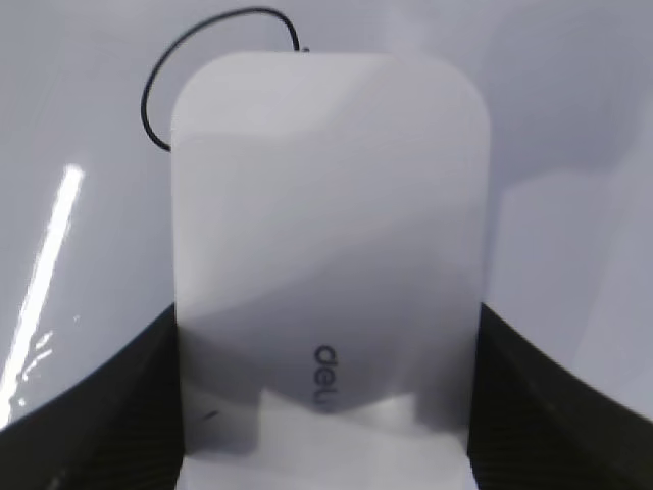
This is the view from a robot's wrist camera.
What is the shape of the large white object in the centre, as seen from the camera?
A rectangle with rounded corners

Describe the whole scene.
A pale object marked with the brand name "deli" fills the middle of the view, between dark shapes at the lower corners. A thin black loop shows behind its top left. The background is a smooth, pale, shiny surface with a bright streak of reflected light on the left.

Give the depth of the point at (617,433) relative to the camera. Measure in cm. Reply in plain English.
Somewhere near 6.8 cm.

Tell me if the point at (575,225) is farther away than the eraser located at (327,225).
yes

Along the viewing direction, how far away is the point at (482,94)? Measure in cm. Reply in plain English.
The camera is 18.8 cm from the point at (482,94).

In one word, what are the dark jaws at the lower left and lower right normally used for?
Gripping

